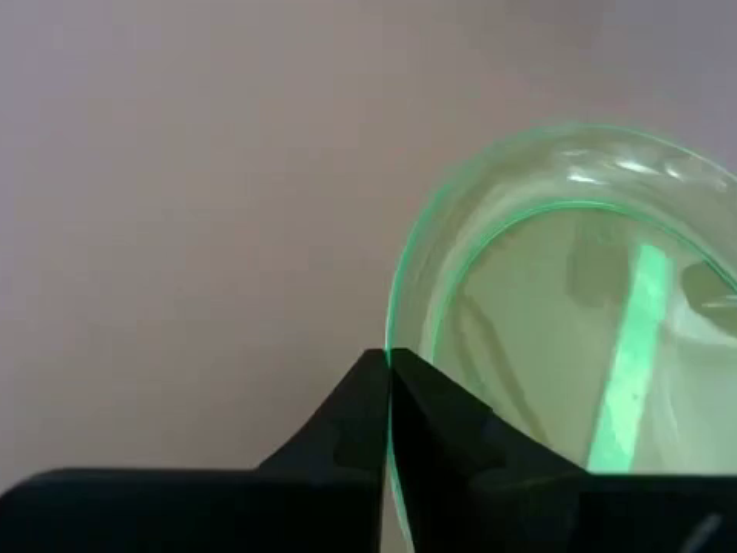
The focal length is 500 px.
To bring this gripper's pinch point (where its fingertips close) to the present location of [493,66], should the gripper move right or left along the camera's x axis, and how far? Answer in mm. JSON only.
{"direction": "right", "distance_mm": 39}

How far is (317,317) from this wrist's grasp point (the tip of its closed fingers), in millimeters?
25

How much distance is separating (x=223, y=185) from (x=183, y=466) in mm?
70

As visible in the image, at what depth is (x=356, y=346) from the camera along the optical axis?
12.6cm

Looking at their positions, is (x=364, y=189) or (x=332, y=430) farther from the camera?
(x=364, y=189)

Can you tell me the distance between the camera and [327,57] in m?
0.15

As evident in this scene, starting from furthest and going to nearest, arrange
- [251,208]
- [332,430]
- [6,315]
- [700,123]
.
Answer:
[700,123], [251,208], [6,315], [332,430]

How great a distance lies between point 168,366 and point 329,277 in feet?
0.15

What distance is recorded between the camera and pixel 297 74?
14.8 centimetres

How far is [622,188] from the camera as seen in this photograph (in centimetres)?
16.8

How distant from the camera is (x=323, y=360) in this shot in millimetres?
122

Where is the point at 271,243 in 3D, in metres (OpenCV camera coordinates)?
(-0.026, -0.009, 0.128)

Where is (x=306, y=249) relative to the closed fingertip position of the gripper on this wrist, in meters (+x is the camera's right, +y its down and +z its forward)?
(-0.020, -0.027, 0.021)

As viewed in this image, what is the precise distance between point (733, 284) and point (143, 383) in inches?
7.29

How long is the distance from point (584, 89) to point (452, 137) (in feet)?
0.20

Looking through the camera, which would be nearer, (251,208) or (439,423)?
(439,423)

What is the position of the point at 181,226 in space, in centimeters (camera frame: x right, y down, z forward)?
(-4.7, -1.3, 12.3)

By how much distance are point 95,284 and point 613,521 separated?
0.11 metres

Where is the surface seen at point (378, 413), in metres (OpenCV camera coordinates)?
(0.001, 0.020, 0.073)

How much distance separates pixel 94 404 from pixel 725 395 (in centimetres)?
18.3

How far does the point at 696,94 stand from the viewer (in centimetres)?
19.8

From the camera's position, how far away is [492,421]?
2.84 inches

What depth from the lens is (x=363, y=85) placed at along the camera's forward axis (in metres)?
0.15

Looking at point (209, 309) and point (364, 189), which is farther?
point (364, 189)

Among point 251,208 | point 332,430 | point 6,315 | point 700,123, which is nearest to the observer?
point 332,430

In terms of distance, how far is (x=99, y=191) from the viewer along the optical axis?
0.12 meters

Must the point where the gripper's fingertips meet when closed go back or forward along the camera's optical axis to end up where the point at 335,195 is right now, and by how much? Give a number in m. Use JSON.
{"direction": "forward", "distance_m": 0.028}
